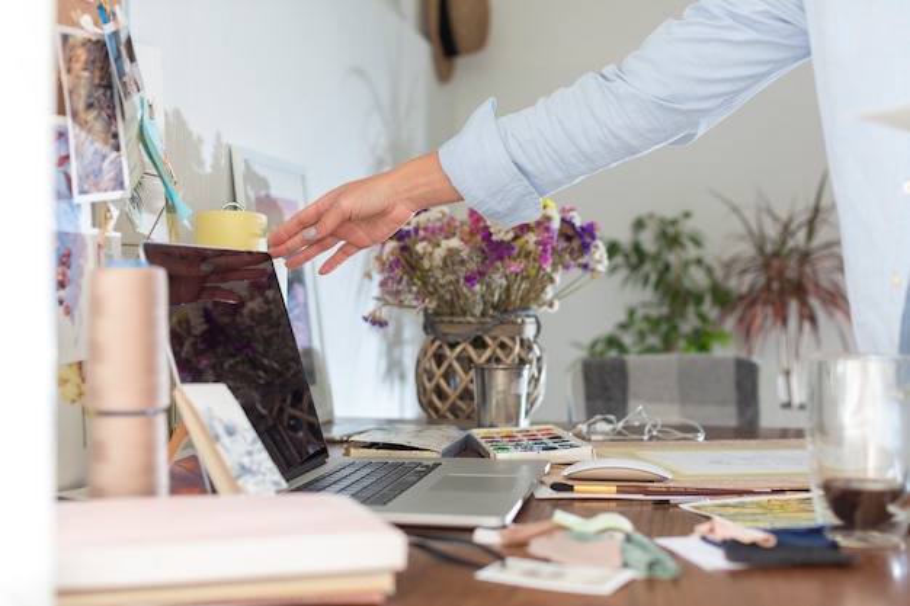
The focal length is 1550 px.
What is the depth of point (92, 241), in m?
1.29
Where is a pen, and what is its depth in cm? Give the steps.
Location: (651, 489)
Opposite edges: (550, 486), (771, 491)
Apparent size = √((771 - 550)² + (491 - 486)²) = 221 px
Real size ≈ 18.2 cm
Distance from the camera = focal length × real size / apparent size = 1550 × 18.2 / 221 = 127.6 cm
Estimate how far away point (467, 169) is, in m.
1.48
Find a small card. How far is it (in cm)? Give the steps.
Location: (556, 576)
Opposite edges: (474, 573), (637, 577)
Apparent size = √((637 - 474)² + (577 - 573)²) = 163 px
Real size ≈ 10.2 cm
Distance from the camera = focal length × real size / apparent size = 1550 × 10.2 / 163 = 97.0 cm
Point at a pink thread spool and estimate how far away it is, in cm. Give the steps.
Location: (127, 381)
Opposite edges: (127, 262), (127, 494)
Apparent size = 494 - 262 = 232 px
Real size ≈ 15.0 cm
Distance from the camera = focal length × real size / apparent size = 1550 × 15.0 / 232 = 100.2 cm
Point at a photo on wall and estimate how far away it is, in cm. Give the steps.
Location: (92, 118)
Opposite edges: (76, 28), (105, 199)
Apparent size = √((105 - 76)² + (199 - 28)²) = 173 px
Real size ≈ 14.0 cm
Distance from the camera = focal length × real size / apparent size = 1550 × 14.0 / 173 = 125.4 cm
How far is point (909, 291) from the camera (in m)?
1.31
